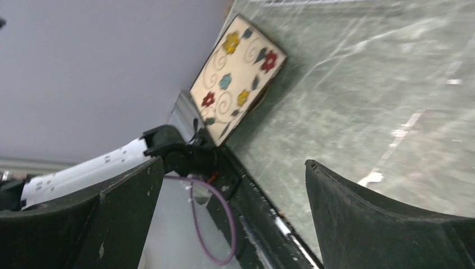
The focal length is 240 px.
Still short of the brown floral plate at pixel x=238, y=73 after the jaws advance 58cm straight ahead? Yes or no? no
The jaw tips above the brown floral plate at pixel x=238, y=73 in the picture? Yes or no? no
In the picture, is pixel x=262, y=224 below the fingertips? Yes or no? yes
